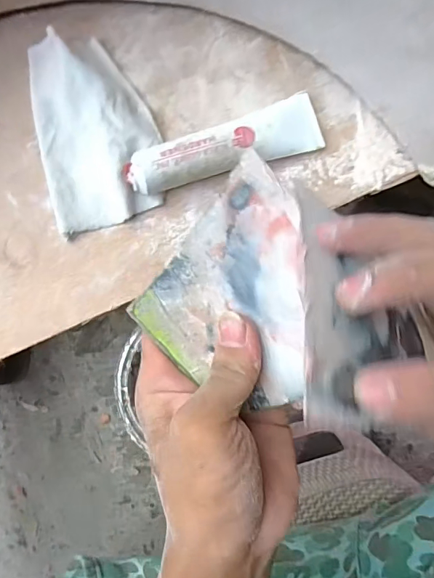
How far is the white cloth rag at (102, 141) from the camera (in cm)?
37.2
